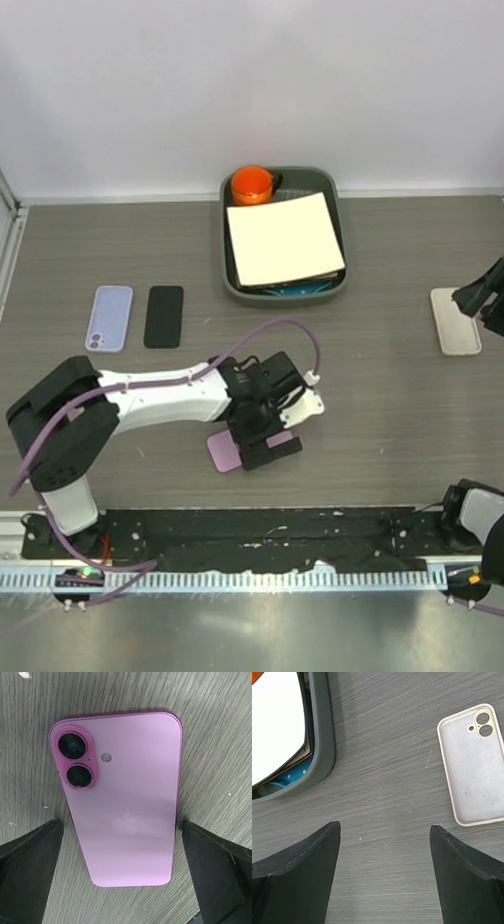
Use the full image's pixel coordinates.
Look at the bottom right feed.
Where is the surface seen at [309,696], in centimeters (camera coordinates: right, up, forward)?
(-11.7, 17.1, 39.9)

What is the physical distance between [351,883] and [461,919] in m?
0.32

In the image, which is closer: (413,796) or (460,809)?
(460,809)

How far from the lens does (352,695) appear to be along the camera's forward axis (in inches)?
16.54

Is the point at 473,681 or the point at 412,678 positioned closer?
the point at 473,681

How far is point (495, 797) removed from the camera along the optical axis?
0.920ft

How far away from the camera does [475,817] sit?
290 millimetres

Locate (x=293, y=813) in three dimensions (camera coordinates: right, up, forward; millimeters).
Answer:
(-168, -31, 467)

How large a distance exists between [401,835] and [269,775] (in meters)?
0.26

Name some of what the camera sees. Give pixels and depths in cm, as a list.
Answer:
- empty beige phone case (477, 766): 29.5 cm

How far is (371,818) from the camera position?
0.37m

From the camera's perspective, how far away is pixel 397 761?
36.0cm

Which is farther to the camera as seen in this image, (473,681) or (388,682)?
(388,682)

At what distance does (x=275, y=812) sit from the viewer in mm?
494

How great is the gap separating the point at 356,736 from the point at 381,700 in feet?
0.24

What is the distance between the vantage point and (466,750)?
0.30 m

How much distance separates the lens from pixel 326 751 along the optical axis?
38.7 cm

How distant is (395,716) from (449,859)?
31.2 centimetres
